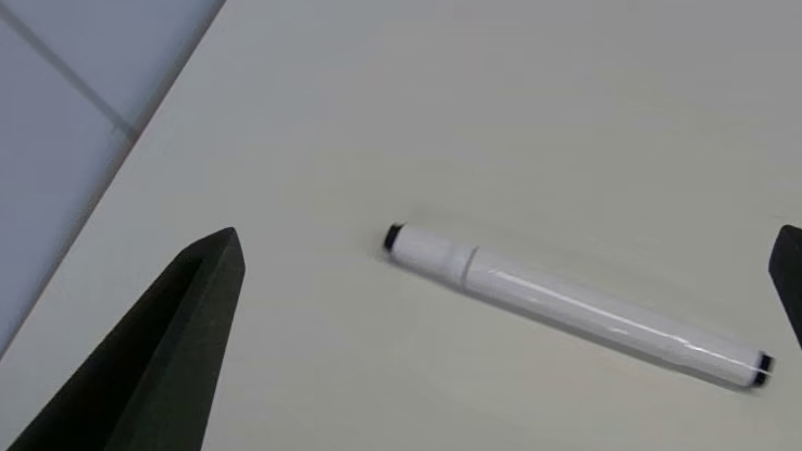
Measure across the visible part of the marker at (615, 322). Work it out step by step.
True size: about 16.0 cm
Endpoints: (386, 238), (767, 378)
Size in pixels = sqrt((767 - 386)^2 + (378 - 238)^2) = 406 px
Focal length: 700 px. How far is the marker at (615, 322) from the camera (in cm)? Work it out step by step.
Distance = focal length * true size / size in pixels = 700 * 16.0 / 406 = 27.6 cm
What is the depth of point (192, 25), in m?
0.354
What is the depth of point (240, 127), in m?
0.329
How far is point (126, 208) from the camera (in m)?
0.320
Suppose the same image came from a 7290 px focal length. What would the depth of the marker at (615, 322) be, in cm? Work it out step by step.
Distance = focal length * true size / size in pixels = 7290 * 16.0 / 406 = 287.3 cm
